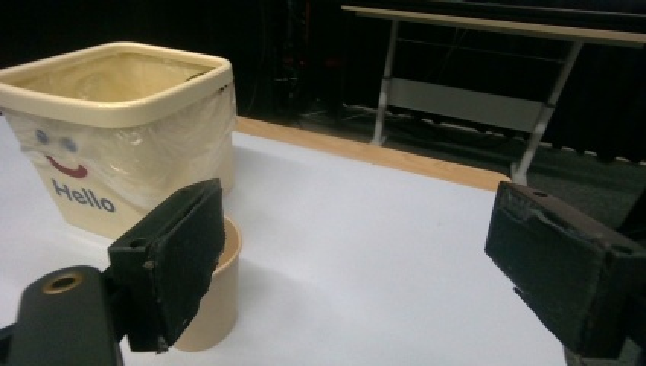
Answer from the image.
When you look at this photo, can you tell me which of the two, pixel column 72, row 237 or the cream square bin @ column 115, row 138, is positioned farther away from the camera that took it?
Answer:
pixel column 72, row 237
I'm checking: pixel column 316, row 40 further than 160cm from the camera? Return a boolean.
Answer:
true
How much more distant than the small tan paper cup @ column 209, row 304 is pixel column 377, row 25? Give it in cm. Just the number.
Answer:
167.6
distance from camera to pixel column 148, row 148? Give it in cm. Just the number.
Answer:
25.3
